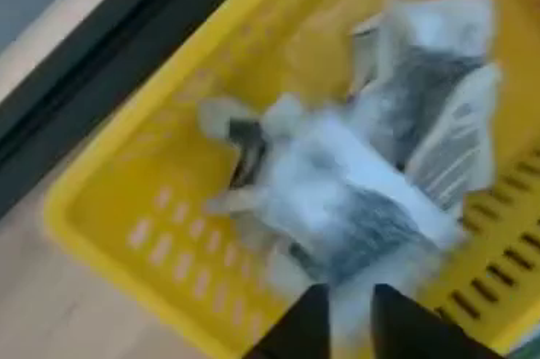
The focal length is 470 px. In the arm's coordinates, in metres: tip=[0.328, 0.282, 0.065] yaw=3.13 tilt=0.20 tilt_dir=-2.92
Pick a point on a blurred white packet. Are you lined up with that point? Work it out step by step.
Blurred white packet: at (335, 214)
Going straight down, the gripper lands at: (332, 276)
Error right in the image ≈ 0.001 m
Error up in the image ≈ 0.016 m
Image right, in the arm's axes = (cos(yaw), sin(yaw)) = (cos(3.13), sin(3.13)) = (-1.000, 0.012)
Image up, in the arm's axes = (-sin(yaw), cos(yaw)) = (-0.012, -1.000)
Move = error right × image right + error up × image up = 0.001 × (-1.000, 0.012) + 0.016 × (-0.012, -1.000) = (-0.001, -0.016) m
Goal = tip + move = (0.328, 0.282) + (-0.001, -0.016) = (0.327, 0.266) m
Distance to move = √((-0.001)² + (-0.016)²) = 0.016 m
Lined up (within 0.02 m)? 0.016 < 0.02, so yes
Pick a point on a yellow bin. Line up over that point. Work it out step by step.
Yellow bin: at (169, 228)
Going straight down, the gripper lands at: (332, 276)
Error right in the image ≈ -0.042 m
Error up in the image ≈ 0.008 m
Image right, in the arm's axes = (cos(yaw), sin(yaw)) = (cos(3.13), sin(3.13)) = (-1.000, 0.012)
Image up, in the arm's axes = (-sin(yaw), cos(yaw)) = (-0.012, -1.000)
Move = error right × image right + error up × image up = -0.042 × (-1.000, 0.012) + 0.008 × (-0.012, -1.000) = (0.042, -0.009) m
Goal = tip + move = (0.328, 0.282) + (0.042, -0.009) = (0.370, 0.273) m
Distance to move = √(0.042² + (-0.009)²) = 0.043 m
Already lined up (within 0.02 m)? 0.043 ≥ 0.02, so no
